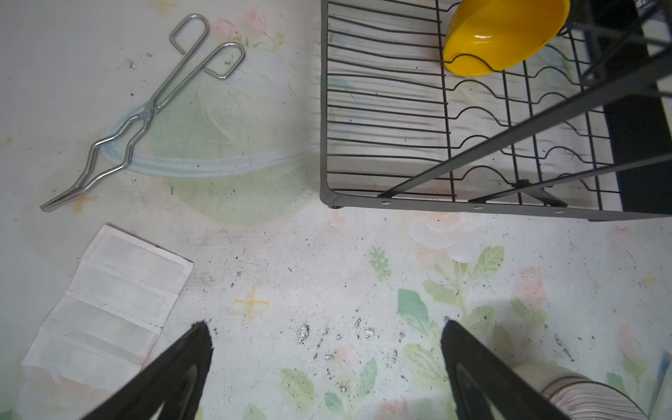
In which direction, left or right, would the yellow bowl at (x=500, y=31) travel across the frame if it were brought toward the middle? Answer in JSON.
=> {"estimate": "left"}
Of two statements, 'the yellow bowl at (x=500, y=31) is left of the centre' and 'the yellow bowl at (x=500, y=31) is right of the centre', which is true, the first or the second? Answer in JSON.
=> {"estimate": "the second"}
